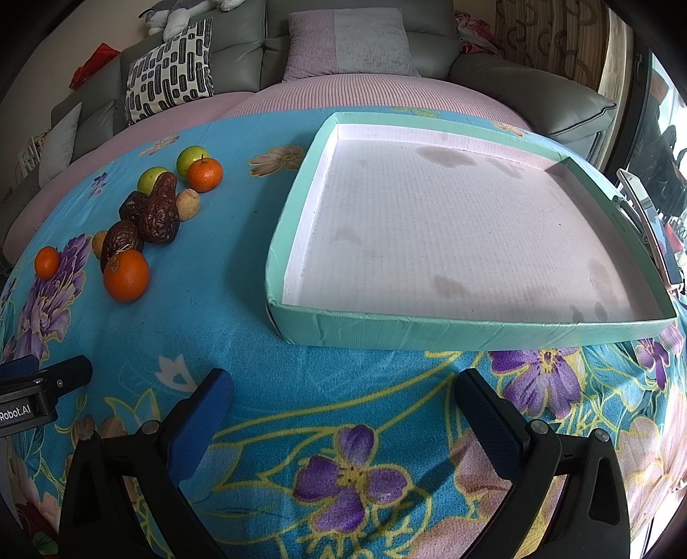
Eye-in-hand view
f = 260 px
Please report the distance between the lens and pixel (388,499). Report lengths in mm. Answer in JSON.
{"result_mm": 75}
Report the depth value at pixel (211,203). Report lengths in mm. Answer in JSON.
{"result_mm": 187}
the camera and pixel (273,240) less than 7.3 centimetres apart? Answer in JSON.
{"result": false}
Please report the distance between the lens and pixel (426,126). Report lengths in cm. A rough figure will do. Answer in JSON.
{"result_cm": 22}
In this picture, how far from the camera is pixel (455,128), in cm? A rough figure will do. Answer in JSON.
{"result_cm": 21}
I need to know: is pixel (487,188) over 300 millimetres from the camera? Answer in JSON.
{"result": false}
